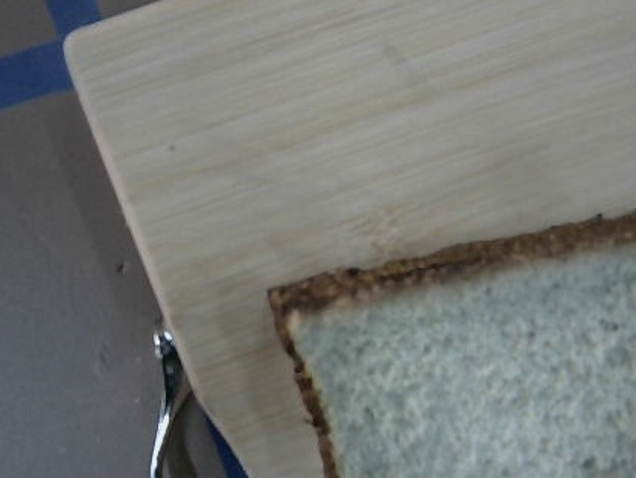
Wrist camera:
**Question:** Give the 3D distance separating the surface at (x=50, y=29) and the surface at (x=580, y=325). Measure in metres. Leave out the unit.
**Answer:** 0.128

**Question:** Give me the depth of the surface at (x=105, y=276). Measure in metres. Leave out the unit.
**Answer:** 0.159

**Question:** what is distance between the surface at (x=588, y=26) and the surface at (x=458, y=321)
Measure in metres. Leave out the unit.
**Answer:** 0.070

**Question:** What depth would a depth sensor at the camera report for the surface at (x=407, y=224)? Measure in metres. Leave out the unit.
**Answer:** 0.155

